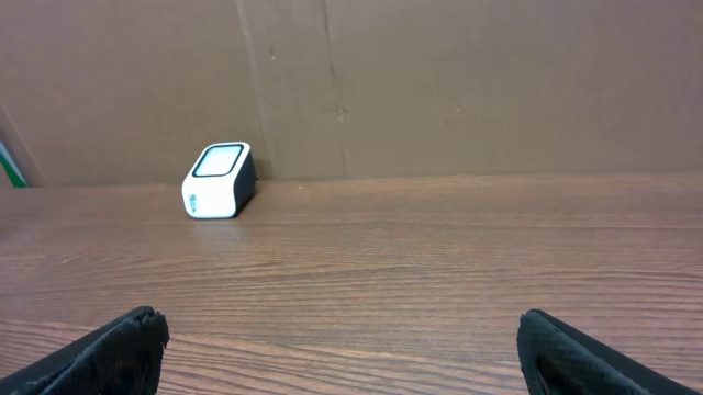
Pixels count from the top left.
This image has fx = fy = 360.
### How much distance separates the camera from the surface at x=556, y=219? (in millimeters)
455

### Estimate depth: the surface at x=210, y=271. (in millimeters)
441

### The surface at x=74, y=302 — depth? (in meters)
0.416

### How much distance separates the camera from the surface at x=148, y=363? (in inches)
3.5

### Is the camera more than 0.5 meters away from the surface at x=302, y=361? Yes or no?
No.

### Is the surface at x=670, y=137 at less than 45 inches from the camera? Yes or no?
Yes.

